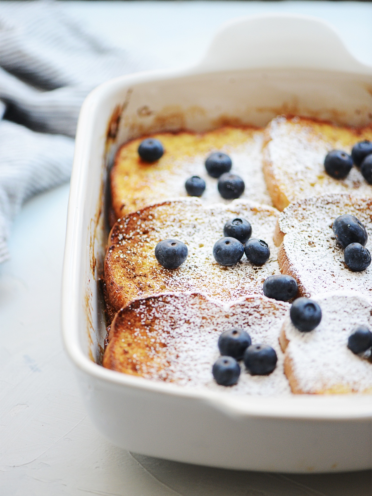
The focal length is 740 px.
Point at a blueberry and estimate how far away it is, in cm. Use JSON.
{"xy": [280, 287], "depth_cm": 37.9}
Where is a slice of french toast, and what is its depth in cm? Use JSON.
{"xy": [192, 339], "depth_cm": 36.4}
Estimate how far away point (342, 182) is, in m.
0.465
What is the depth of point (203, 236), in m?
0.429
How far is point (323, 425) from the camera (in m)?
0.305
